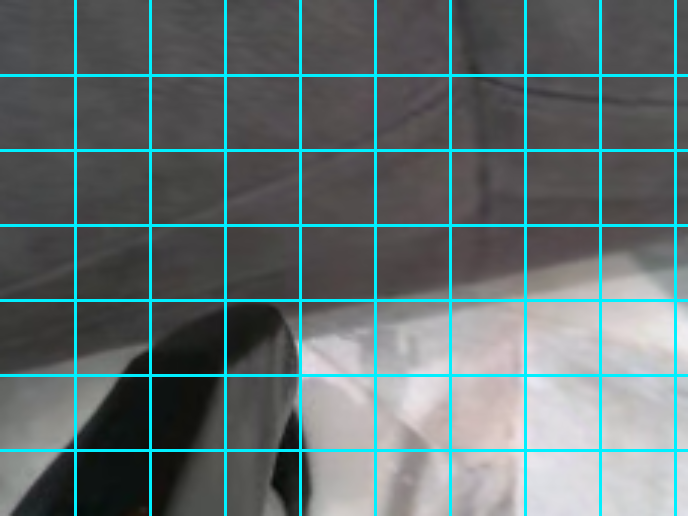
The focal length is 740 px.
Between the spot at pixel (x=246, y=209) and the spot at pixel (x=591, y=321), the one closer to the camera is the spot at pixel (x=246, y=209).
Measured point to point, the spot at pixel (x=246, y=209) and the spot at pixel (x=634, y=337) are 467 mm apart.
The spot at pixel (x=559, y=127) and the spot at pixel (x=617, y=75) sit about 27 mm from each other.
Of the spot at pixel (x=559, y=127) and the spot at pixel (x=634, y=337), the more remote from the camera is the spot at pixel (x=634, y=337).
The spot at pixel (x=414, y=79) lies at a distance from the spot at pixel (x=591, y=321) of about 445 mm.
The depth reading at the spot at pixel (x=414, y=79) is 243 mm.
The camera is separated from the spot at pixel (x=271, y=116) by 239 mm.
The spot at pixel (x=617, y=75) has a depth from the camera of 249 mm.
